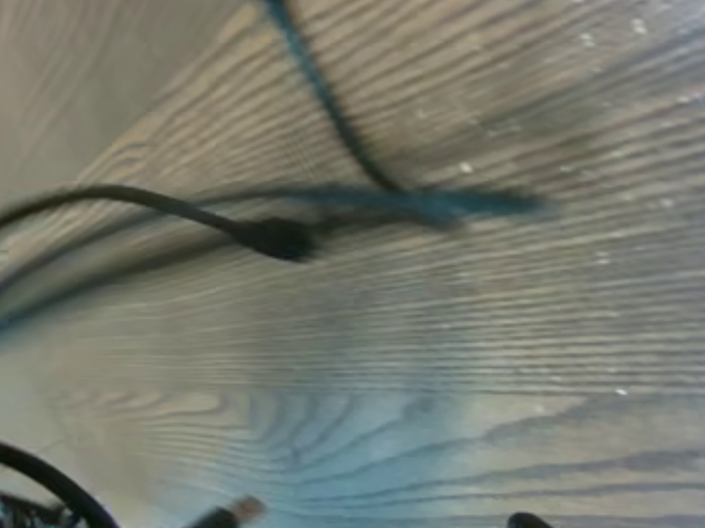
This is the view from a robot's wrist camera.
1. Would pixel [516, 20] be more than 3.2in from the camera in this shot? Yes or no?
yes
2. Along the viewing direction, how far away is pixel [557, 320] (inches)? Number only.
9
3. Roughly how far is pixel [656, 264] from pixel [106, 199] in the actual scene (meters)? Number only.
0.34
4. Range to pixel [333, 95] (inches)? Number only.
10
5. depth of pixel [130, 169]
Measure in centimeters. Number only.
39
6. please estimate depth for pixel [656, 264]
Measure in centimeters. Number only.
19
